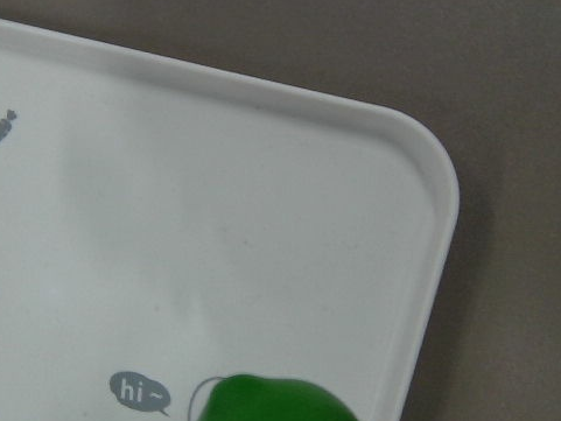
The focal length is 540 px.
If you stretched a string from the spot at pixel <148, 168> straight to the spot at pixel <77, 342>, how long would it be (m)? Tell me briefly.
Roughly 0.083 m.
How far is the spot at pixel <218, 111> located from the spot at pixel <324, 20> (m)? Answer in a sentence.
I'd say 0.056 m.
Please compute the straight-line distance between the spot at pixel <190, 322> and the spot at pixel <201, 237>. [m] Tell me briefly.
Just about 0.036 m.
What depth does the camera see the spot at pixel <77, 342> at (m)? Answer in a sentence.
It's 0.234 m away.
